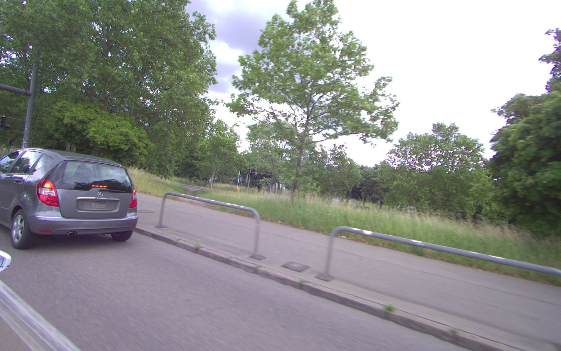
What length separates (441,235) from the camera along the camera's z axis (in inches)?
333

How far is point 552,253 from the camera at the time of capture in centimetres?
726

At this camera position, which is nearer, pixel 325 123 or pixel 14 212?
pixel 14 212

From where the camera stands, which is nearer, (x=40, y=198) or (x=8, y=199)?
(x=40, y=198)

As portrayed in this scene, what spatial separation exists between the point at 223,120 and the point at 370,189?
38.1m

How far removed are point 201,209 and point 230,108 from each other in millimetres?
4004

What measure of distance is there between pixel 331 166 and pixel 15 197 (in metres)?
51.9

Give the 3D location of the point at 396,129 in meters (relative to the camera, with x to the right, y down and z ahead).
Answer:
(5.09, -2.29, 12.82)

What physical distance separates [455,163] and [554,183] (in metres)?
32.9

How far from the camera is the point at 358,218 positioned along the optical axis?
390 inches

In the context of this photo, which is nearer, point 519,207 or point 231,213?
point 519,207

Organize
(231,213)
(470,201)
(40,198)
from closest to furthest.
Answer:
(40,198) < (231,213) < (470,201)

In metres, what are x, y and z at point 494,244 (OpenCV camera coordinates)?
(5.57, 1.55, 7.54)

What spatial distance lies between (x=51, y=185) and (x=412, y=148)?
39.7m

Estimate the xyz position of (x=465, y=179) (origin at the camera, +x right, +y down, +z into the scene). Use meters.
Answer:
(21.12, -0.42, 33.16)

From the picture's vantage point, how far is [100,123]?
17.4m

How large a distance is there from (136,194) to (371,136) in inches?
420

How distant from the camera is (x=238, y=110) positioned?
11.9 metres

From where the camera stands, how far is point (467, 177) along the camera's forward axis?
120 feet

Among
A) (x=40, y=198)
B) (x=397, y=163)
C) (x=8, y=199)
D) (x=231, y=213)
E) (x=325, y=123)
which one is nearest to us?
(x=40, y=198)

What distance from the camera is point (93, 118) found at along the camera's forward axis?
17.3 metres

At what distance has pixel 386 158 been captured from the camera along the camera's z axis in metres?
41.7

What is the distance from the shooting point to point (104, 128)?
17188mm
